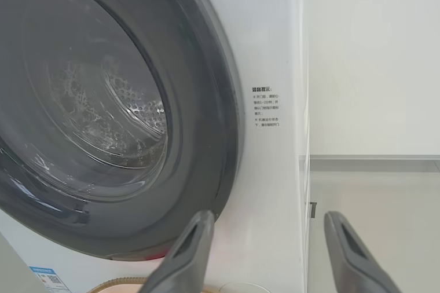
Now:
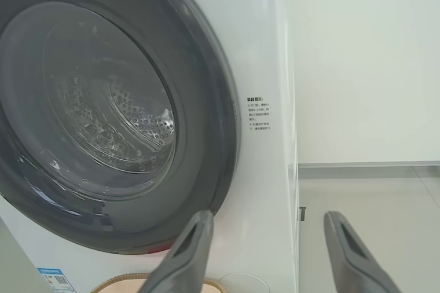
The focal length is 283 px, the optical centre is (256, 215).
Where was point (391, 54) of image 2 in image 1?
[418, 35]
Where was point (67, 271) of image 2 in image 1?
[60, 271]
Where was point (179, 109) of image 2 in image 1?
[172, 100]
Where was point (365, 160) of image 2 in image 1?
[383, 153]
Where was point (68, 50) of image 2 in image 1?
[45, 29]
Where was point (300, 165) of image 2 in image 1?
[312, 156]
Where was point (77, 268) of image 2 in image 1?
[70, 268]
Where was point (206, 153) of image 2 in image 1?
[204, 153]
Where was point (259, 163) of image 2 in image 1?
[265, 164]
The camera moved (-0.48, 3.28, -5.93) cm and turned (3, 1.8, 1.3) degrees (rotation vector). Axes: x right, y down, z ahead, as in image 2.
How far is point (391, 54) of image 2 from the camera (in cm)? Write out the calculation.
In image 1: (418, 35)
Lens distortion: small
Corrected for the turn = (418, 35) rotated by (-3, -1.8, -1.3) degrees = (398, 55)
Shift in x = 398 - 391 = 7 px, too small to triangulate
Depth ~ 87.5 cm
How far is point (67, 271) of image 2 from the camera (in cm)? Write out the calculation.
In image 1: (60, 271)
Lens distortion: small
Corrected for the turn = (60, 271) rotated by (-3, -1.8, -1.3) degrees = (46, 293)
Shift in y = 293 - 271 = 22 px
Pixels from centre = 293 - 215 = 78 px
Depth = (focal length * move down - pixels from centre * move ahead) / shift = (283 * 3.28 - 78 * (-5.93)) / 22 = (928.24 - (-462.54)) / 22 = 1390.78 / 22 = 63.2 cm
